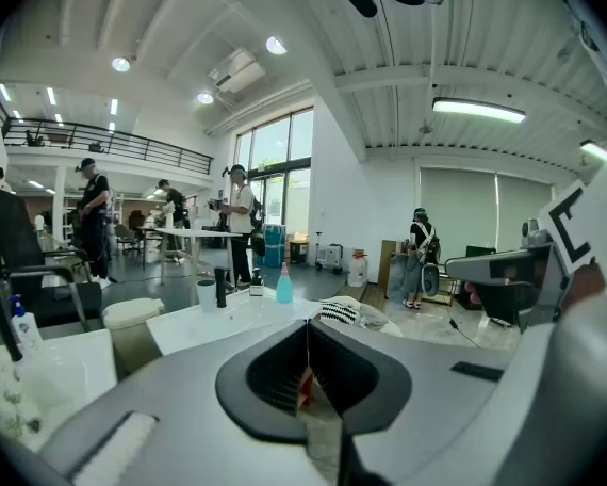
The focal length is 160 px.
Find the distance between pixel (252, 127) and the camera. I need it in feet. Tell me briefly.
In camera coordinates, pixel (252, 127) has a depth of 15.5 ft.
Any idea how far pixel (252, 127) is from pixel (384, 264)? I need it in feet. Tell me briefly.
The 3D distance between pixel (252, 127) and pixel (384, 264) comes to 19.1 ft.
Which of pixel (384, 264) and pixel (315, 178) is at the greater distance from the camera? Tell me briefly.
In this photo, of pixel (384, 264) and pixel (315, 178), the more distant one is pixel (315, 178).
What's the spatial distance between pixel (253, 323) and pixel (315, 178)? I need it in feet. Tell me briefly.
The Euclidean distance from pixel (253, 323) to pixel (315, 178) measures 11.5 ft.
Given pixel (265, 128) and pixel (253, 323), return the one farther from the camera. Tell me briefly.
Of the pair pixel (265, 128) and pixel (253, 323), the one farther out is pixel (265, 128).
how far away is pixel (313, 179) from the camera in this shot
I need it in feet. Tell me briefly.
The z-distance from the camera to pixel (313, 179) is 11.6 ft.
What's the depth of pixel (316, 164) in this frame? I need it in feet. Tell me briefly.
Looking through the camera, pixel (316, 164) is about 11.4 ft away.
